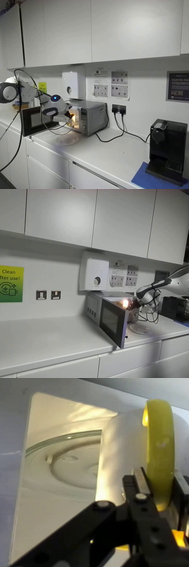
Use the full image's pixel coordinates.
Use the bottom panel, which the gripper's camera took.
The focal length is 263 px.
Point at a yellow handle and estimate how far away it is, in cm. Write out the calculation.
Position in the image: (161, 448)
Edge pixels: (156, 399), (163, 510)
Apparent span = √((163 - 156)² + (510 - 399)²) = 111 px
Actual span ≈ 7.3 cm
Distance from the camera = focal length × actual span / apparent span = 263 × 7.3 / 111 = 17.3 cm
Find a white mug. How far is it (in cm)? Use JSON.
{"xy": [123, 457], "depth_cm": 18.2}
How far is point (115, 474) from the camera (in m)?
0.180
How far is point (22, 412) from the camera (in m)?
0.208
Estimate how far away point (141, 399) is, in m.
0.271
